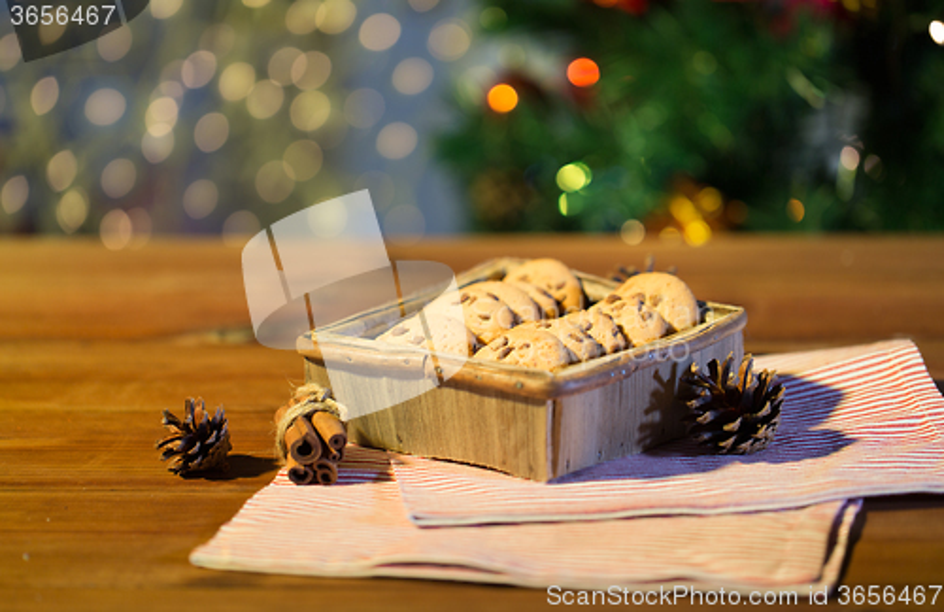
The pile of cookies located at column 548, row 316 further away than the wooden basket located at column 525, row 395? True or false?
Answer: true
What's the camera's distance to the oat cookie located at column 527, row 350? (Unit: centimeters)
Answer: approximately 65.5 cm
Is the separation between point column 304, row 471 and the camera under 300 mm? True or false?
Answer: false
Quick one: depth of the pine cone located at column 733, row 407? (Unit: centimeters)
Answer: approximately 67.6 cm
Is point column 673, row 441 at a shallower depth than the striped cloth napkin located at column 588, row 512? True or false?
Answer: false
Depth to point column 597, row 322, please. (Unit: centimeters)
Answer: approximately 69.1 cm
